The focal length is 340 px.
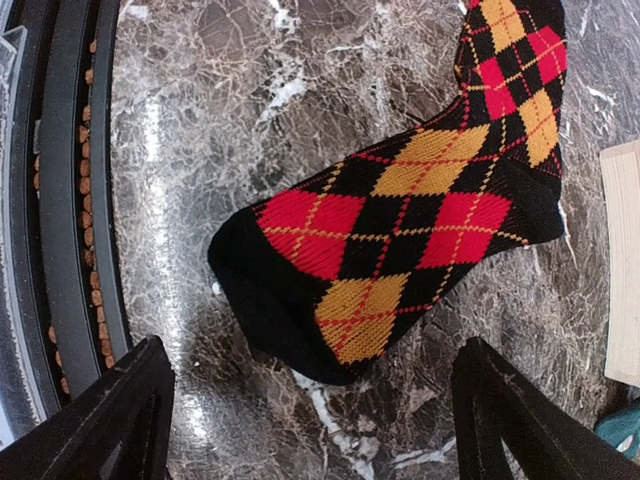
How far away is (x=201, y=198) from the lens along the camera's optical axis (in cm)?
13.6

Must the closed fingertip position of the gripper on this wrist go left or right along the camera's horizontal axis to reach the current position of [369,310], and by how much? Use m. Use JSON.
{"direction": "right", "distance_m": 0.022}

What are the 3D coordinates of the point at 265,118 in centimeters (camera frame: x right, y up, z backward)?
(-1.9, 5.3, -14.1)

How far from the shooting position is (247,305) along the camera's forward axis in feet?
0.413

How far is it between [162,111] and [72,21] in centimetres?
8.8

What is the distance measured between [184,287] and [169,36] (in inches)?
4.67

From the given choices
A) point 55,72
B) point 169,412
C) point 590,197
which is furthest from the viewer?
point 590,197

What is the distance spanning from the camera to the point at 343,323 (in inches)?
5.09

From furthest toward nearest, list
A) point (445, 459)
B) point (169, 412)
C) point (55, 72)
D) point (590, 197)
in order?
1. point (590, 197)
2. point (445, 459)
3. point (55, 72)
4. point (169, 412)

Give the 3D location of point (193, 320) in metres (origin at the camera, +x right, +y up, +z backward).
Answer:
(-0.048, -0.033, -0.134)

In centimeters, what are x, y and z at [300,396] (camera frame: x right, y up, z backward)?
(-0.4, -6.8, -13.9)

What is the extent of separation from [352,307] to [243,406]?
65 mm

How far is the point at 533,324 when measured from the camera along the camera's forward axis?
0.158m

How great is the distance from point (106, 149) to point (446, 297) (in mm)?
169

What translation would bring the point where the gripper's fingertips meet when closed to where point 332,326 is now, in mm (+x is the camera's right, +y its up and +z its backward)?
(7, -3, -49)

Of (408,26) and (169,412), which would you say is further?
(408,26)

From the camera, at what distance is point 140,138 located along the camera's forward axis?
0.436ft

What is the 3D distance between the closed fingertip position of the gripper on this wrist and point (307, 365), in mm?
50

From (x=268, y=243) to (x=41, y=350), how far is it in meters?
0.122

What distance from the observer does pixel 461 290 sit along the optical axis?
0.498 feet

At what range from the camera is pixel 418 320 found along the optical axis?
0.148 m

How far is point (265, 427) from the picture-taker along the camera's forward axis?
13.6 cm

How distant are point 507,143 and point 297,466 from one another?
7.31 inches

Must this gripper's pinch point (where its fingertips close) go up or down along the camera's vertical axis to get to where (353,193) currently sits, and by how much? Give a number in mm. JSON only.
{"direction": "up", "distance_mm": 49}

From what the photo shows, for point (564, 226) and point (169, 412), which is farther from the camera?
point (564, 226)

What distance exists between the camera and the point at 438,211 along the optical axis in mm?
145

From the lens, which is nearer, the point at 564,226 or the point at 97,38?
the point at 97,38
